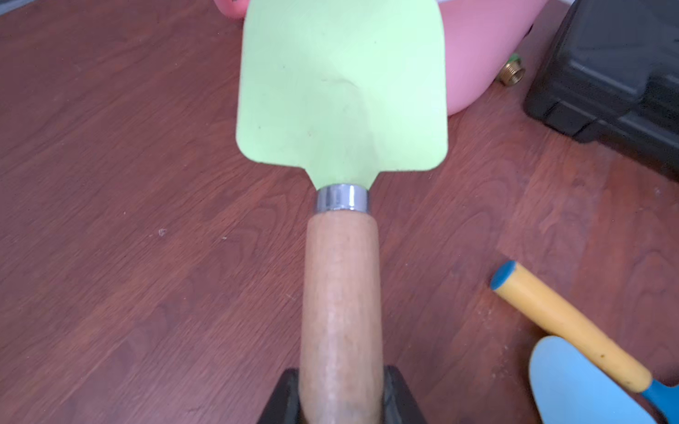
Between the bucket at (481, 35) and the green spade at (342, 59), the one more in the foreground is the green spade.
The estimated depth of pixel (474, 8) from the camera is 18 centimetres.
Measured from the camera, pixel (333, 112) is 12 centimetres away.
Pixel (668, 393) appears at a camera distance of 19 centimetres.
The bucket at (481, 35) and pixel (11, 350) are 36 centimetres apart.
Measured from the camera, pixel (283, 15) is 12 centimetres away.
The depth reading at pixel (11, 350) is 20 centimetres.
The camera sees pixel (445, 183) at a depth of 27 centimetres.
